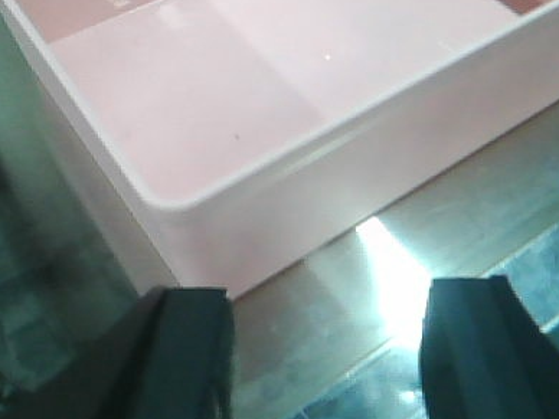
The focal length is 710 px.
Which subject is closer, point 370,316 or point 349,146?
point 349,146

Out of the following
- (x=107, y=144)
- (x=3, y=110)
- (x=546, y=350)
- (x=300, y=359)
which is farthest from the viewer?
(x=3, y=110)

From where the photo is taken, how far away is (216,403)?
9.8 cm

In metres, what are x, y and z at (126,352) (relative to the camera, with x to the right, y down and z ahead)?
(-0.019, 0.018, 0.093)

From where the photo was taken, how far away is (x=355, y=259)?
13.64 inches

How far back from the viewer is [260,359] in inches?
12.63

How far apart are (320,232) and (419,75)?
3.65 inches

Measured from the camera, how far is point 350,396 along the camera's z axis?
0.307m

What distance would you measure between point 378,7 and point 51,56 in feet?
0.745

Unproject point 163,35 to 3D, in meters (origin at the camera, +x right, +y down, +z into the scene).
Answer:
(-0.071, -0.108, 0.439)

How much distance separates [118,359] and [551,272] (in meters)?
0.285

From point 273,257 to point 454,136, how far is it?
0.352 ft

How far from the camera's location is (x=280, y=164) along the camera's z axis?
0.885 ft

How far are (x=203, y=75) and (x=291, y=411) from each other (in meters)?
0.202

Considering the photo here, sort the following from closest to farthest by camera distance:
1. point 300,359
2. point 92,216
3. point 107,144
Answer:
point 107,144 < point 300,359 < point 92,216

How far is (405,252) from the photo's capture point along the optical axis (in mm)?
347

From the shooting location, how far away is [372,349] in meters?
0.319

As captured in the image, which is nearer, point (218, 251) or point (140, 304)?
point (140, 304)

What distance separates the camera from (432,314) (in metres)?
0.104

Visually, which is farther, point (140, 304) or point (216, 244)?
point (216, 244)

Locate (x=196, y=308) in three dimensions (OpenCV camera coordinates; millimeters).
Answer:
(-12, 14, 106)

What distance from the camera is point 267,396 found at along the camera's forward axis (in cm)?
31.0

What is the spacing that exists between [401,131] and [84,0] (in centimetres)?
23.3
